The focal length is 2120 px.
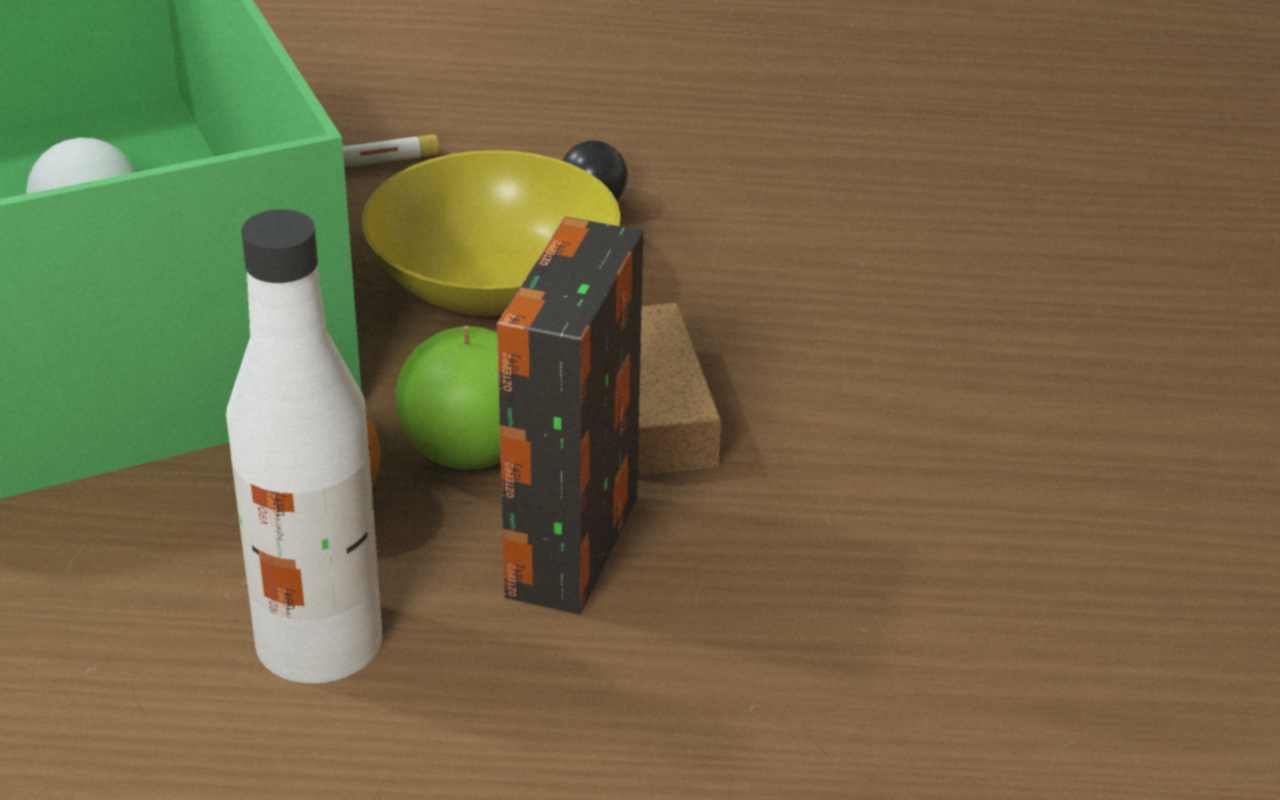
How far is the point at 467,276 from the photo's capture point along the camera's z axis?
1251 mm

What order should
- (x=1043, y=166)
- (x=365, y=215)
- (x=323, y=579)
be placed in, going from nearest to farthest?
(x=323, y=579) < (x=365, y=215) < (x=1043, y=166)

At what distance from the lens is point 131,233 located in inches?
40.63

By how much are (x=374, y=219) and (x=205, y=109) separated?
180 millimetres

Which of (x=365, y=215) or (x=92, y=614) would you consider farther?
(x=365, y=215)

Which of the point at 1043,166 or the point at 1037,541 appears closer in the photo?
the point at 1037,541

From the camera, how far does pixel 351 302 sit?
1.110 metres

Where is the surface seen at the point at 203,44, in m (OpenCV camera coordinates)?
(-0.267, -0.218, 1.299)

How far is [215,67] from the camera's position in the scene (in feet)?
4.201

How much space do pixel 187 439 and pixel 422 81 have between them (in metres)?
0.416

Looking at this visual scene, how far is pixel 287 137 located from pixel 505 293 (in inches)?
5.72

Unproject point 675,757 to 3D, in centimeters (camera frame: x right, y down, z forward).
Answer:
(1.6, 16.1, 95.4)

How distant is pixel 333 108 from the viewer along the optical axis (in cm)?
141.4

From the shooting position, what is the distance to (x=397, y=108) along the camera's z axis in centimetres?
141.5

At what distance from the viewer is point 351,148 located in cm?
134.7

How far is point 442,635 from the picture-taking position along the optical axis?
3.326 feet

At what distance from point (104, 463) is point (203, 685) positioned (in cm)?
17.2
